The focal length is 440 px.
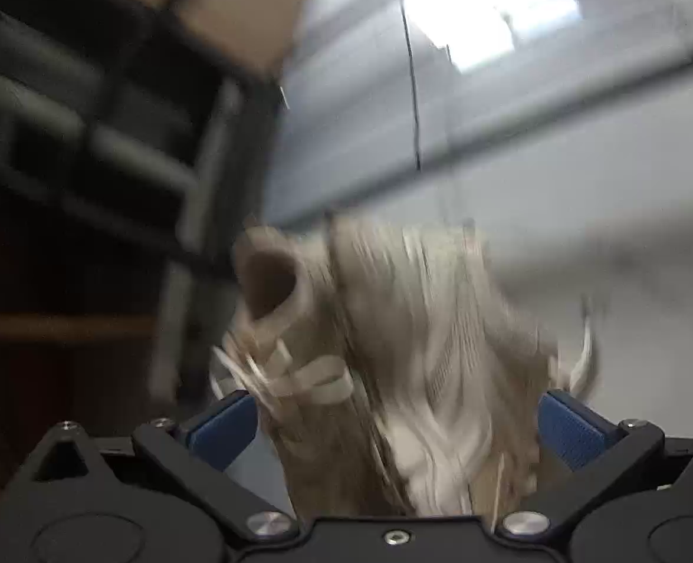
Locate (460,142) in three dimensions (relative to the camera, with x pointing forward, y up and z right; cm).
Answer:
(38.8, 13.0, 10.4)

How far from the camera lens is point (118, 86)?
51.6cm

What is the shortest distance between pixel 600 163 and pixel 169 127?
549mm

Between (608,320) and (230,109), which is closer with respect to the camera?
(608,320)

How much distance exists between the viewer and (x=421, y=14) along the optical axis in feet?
1.670

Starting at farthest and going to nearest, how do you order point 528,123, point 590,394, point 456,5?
1. point 456,5
2. point 528,123
3. point 590,394

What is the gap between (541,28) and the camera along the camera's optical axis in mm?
361

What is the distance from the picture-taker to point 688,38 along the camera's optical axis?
0.802ft

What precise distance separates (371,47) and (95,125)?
38.8 centimetres

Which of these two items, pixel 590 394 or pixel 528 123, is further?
pixel 528 123

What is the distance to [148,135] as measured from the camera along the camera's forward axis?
1.801 feet

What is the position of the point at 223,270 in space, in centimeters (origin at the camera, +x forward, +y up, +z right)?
(49.4, 1.3, -14.1)

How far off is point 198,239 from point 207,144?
5.94 inches

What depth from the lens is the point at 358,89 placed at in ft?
1.791

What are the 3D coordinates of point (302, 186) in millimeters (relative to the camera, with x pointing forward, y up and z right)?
(556, 121, -57)

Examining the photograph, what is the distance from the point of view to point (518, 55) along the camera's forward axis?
14.60 inches

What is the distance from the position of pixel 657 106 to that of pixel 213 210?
1.724 ft

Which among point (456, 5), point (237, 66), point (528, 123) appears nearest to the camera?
point (528, 123)

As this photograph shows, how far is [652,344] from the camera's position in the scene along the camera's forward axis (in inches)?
8.75

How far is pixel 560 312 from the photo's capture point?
275mm

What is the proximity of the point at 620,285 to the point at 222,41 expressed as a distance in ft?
2.113

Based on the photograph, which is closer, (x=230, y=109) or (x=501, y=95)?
(x=501, y=95)

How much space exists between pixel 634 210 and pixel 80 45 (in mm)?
671
